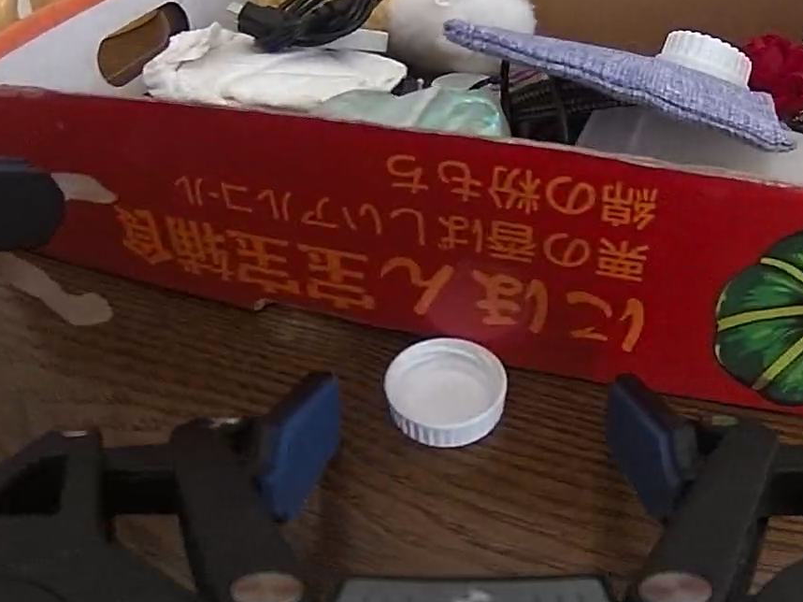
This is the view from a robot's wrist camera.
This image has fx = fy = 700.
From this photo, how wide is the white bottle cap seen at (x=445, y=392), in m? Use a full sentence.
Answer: Measured across, the white bottle cap seen at (x=445, y=392) comes to 0.030 metres.
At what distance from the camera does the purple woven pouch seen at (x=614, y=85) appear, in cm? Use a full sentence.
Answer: The purple woven pouch seen at (x=614, y=85) has a depth from the camera of 17.0 centimetres.
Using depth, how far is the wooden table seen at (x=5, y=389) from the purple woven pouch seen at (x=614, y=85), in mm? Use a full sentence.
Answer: Taking depth into account, the wooden table seen at (x=5, y=389) and the purple woven pouch seen at (x=614, y=85) are 194 millimetres apart.
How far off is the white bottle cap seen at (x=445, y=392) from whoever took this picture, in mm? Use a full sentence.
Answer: The distance between the lens and the white bottle cap seen at (x=445, y=392) is 168 millimetres.
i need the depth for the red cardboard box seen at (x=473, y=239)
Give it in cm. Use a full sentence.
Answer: The depth of the red cardboard box seen at (x=473, y=239) is 15.8 centimetres.
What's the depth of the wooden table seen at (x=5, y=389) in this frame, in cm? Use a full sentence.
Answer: Seen from the camera, the wooden table seen at (x=5, y=389) lies at a depth of 16.9 centimetres.
